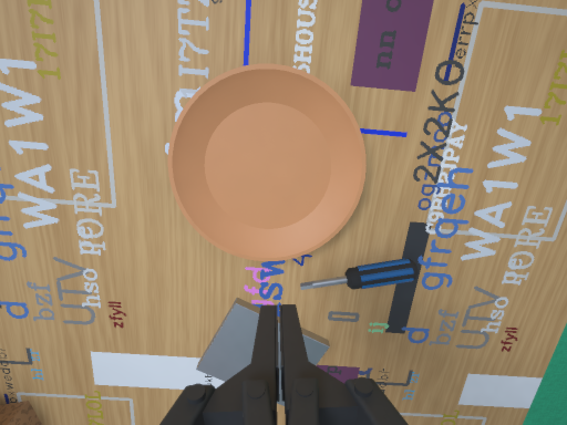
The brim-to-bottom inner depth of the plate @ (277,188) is 11 millimetres.
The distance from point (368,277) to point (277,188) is 98 millimetres.
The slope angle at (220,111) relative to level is 27°.
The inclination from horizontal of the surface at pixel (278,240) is 28°.
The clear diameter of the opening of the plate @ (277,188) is 132 millimetres.
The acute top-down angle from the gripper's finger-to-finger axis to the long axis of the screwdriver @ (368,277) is 9°.
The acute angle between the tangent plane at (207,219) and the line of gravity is 61°.
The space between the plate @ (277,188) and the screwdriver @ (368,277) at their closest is 26 millimetres.
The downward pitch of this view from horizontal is 73°.
